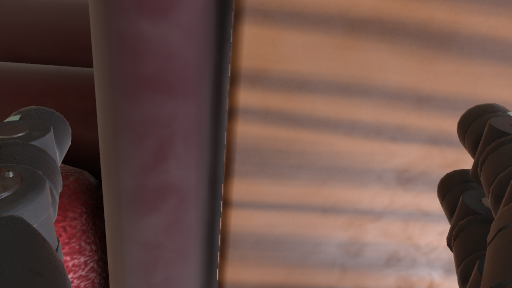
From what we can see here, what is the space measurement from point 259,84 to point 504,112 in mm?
177

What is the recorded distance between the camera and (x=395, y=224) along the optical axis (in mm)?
341

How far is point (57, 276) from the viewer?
0.07 meters

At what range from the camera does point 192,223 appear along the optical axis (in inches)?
13.28

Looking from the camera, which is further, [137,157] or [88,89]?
[88,89]

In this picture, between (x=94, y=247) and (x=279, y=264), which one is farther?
(x=94, y=247)

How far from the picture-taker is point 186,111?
0.965 feet

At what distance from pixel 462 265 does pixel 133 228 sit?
0.919 ft

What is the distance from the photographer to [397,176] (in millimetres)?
323

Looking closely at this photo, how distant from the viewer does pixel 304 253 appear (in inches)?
13.62

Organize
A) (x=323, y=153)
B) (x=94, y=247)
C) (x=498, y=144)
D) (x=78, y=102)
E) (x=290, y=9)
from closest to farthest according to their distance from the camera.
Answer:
(x=498, y=144) < (x=290, y=9) < (x=323, y=153) < (x=94, y=247) < (x=78, y=102)

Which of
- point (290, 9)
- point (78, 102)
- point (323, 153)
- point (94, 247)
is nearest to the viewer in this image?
point (290, 9)

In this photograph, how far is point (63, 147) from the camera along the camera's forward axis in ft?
0.46

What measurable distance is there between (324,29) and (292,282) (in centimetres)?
24.0

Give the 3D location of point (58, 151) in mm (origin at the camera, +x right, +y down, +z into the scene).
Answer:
(-75, 3, 137)

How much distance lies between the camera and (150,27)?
263 millimetres

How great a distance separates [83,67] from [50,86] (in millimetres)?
80

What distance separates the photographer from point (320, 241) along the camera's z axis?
1.123ft

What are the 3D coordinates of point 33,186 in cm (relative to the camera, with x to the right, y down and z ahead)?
(-5.5, 1.1, 8.9)

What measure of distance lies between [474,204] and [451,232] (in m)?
0.01

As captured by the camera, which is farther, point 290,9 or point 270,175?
point 270,175

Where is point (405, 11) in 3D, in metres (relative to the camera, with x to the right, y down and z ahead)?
(0.113, -0.100, 0.272)

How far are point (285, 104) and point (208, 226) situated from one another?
0.490 ft
